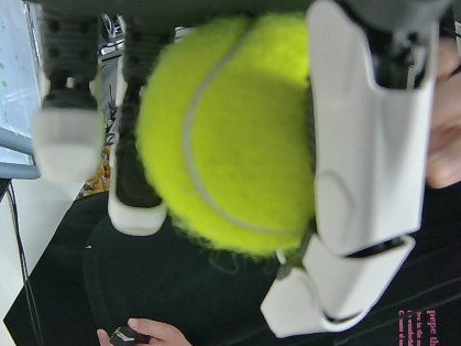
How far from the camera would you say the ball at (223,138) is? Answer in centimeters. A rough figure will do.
Its depth is about 11 cm.

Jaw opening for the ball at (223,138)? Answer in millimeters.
Approximately 38 mm.

